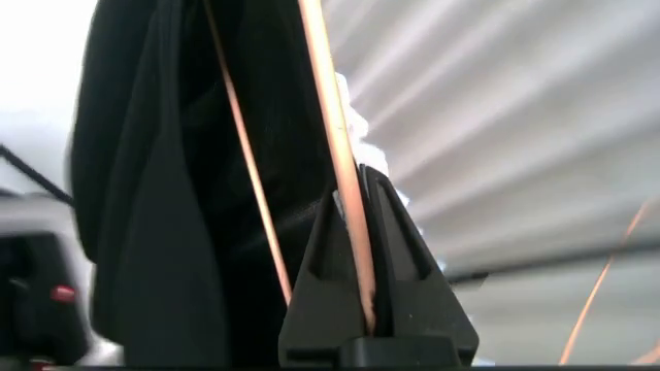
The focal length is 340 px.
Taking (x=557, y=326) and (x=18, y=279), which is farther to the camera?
(x=557, y=326)

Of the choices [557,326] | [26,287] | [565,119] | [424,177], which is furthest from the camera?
[424,177]

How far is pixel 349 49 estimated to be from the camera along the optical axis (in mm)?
1425

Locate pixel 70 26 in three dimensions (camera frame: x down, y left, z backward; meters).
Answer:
(-0.502, 0.811, -1.031)

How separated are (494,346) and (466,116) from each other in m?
0.86

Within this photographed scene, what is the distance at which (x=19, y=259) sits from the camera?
2.137 feet

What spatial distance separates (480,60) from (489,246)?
611 millimetres

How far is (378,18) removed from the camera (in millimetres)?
1267

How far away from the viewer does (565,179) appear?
89.9 cm

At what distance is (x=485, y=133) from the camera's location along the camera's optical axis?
1044mm

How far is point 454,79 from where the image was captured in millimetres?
1087

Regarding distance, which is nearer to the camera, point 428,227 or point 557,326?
point 557,326

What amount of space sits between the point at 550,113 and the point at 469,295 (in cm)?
72.6

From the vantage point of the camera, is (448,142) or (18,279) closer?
(18,279)

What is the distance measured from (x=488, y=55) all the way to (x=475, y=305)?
0.89 m

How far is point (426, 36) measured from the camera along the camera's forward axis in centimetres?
113.0

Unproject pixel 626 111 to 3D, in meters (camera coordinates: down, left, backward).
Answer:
(-0.171, -0.691, -0.759)

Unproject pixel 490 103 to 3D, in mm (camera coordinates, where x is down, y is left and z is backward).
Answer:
(-249, -492, -1005)

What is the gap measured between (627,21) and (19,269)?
1380 mm

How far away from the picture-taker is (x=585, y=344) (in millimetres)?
965

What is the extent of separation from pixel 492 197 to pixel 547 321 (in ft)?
1.40

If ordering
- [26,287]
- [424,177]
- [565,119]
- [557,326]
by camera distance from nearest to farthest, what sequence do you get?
[26,287]
[565,119]
[557,326]
[424,177]

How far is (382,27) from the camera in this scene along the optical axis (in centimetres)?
127.0
